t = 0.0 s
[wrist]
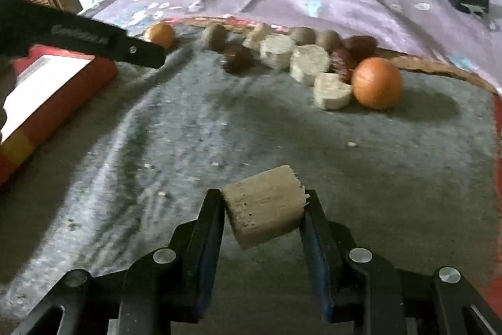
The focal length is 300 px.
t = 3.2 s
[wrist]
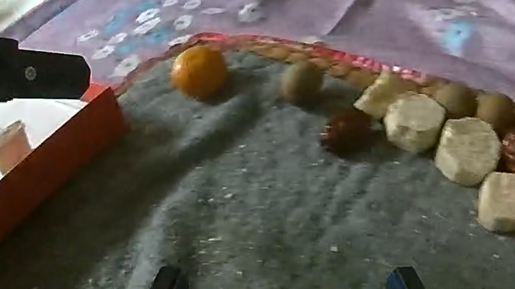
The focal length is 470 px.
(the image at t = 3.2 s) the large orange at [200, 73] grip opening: 3.6cm.
